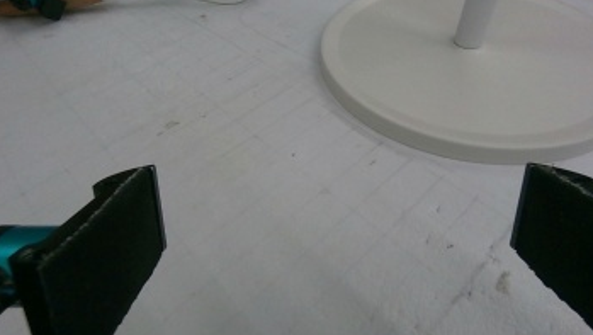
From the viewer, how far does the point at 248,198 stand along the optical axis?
7.61 inches

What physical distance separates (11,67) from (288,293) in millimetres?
297

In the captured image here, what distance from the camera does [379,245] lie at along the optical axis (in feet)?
0.559

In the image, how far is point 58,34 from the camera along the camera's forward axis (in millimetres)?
326

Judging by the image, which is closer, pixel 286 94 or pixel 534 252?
pixel 534 252

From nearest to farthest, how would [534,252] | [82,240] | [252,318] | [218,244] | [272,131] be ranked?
[82,240]
[534,252]
[252,318]
[218,244]
[272,131]

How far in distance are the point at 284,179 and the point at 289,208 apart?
0.064 ft

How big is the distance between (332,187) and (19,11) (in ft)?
1.169

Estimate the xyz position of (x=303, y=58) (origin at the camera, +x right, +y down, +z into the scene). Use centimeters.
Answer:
(0.5, -8.2, 27.6)

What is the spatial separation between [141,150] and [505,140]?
20.5cm

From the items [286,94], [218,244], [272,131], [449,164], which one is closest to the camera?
[218,244]

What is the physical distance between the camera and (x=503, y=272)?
0.158 meters

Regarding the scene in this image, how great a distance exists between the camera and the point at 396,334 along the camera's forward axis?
0.476 ft

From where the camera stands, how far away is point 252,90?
0.254 metres

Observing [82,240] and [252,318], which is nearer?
[82,240]

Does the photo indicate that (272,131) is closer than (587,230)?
No

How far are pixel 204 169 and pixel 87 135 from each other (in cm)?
8.8

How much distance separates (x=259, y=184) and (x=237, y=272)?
0.167ft

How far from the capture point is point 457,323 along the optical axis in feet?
0.479

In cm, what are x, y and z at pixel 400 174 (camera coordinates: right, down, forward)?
(5.6, 0.4, 19.8)

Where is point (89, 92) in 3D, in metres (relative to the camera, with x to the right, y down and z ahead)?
(-0.150, -0.054, 0.265)

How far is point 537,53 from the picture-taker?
245mm

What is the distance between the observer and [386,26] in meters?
0.279
